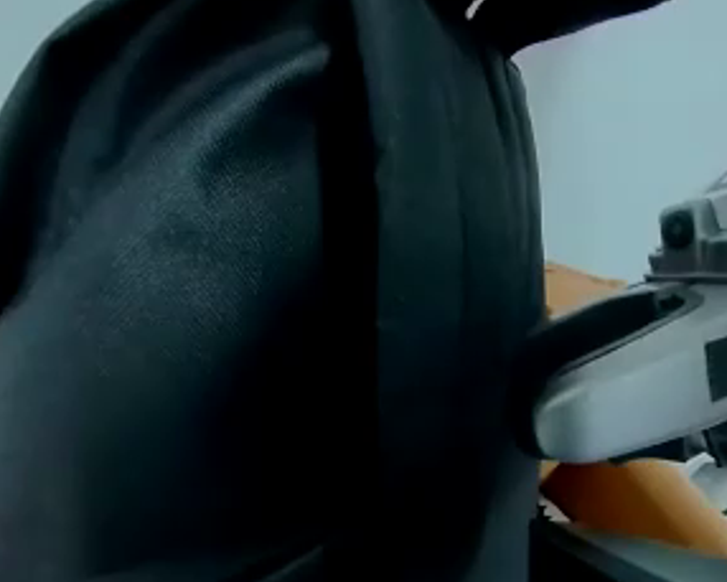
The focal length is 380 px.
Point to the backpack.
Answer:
(245,303)

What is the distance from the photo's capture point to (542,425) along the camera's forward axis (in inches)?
3.58

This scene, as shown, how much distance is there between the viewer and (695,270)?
13.0cm

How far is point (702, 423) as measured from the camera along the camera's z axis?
0.076 m

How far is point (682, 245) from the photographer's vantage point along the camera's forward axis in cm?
14.0

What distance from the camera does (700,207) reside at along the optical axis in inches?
5.18

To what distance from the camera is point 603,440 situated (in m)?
0.084

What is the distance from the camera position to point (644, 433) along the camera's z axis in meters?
0.080
